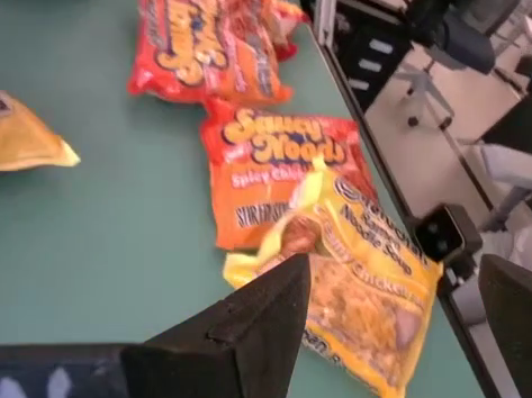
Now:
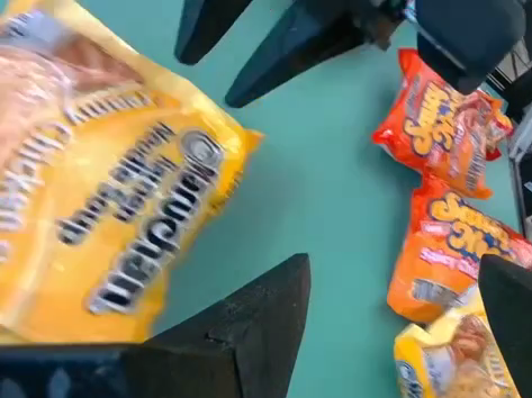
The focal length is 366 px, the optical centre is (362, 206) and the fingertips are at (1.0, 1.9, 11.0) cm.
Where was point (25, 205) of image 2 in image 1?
out of view
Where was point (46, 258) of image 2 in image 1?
out of view
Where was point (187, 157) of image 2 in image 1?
out of view
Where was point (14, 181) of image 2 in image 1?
out of view
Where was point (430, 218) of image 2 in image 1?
[228, 145]
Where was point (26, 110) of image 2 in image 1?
out of view
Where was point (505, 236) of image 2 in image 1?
[316, 126]
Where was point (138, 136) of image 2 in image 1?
out of view
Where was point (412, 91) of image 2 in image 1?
[151, 19]
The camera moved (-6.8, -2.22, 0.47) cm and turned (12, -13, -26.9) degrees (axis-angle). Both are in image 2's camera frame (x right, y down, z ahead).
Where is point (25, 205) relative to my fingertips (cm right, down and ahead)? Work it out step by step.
In image 1: out of view, so can't triangulate
Depth ~ 12.1 cm
Right of the camera ~ -11.3 cm
Down from the camera ~ 0.0 cm
Offset = (right, down, depth) - fingertips = (-11.3, 0.0, 12.1) - (1.0, 1.9, 11.0) = (-12.3, -1.9, 1.1) cm
Would closing now pinch that exact spot? no
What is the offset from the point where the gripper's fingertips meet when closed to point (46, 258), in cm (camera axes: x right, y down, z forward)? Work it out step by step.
In image 1: out of view, so can't triangulate
Depth ~ 11.9 cm
Right of the camera = (x - centre x) * depth / focal length = (46 - 362) * 11.9 / 366 = -10.3 cm
Down from the camera = (y - centre y) * depth / focal length = (258 - 206) * 11.9 / 366 = 1.7 cm
Offset = (right, down, depth) - fingertips = (-10.3, 1.7, 11.9) - (1.0, 1.9, 11.0) = (-11.3, -0.2, 0.9) cm
Would closing now pinch that exact spot? no
